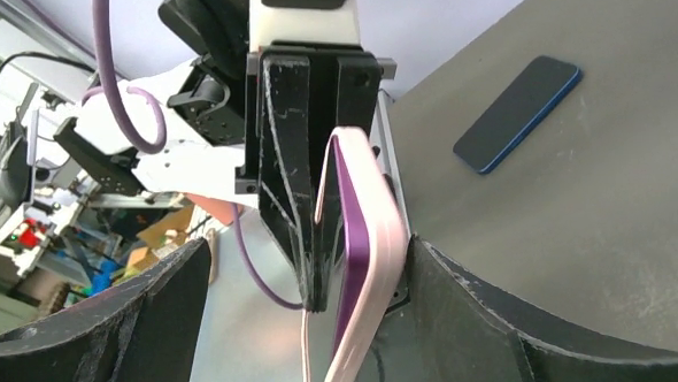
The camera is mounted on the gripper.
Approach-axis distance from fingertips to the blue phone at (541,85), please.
31.4 cm
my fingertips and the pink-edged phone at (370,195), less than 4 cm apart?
yes
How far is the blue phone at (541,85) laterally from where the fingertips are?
right by 24.4 cm
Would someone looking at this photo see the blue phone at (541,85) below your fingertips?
no
